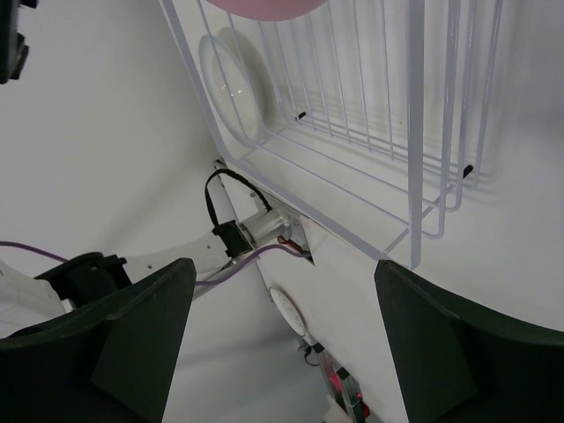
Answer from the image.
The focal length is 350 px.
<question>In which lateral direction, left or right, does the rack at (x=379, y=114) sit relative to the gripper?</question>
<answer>I'd say right.</answer>
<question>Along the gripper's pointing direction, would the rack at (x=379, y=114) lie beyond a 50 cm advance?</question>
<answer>no</answer>
